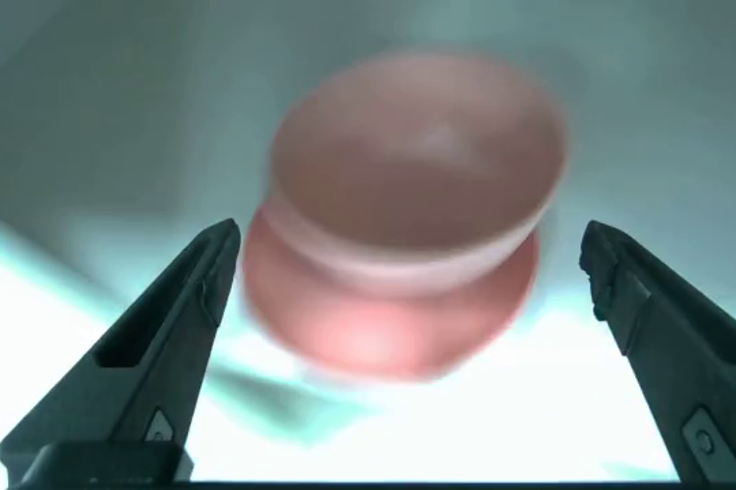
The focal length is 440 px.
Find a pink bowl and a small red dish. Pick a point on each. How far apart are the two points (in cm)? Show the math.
Pink bowl: pixel (419, 149), depth ≈ 24.5 cm
Small red dish: pixel (371, 338), depth ≈ 21.8 cm
Offset in the image plane ≈ 10.3 cm
Depth offset = 24.5 - 21.8 = 2.7 cm
Distance = sqrt(offset in the image plane^2 + depth offset^2) = sqrt(10.3^2 + 2.7^2) = 10.6 cm
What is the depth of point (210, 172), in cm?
31.5
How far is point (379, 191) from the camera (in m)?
0.241
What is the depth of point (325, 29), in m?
0.372
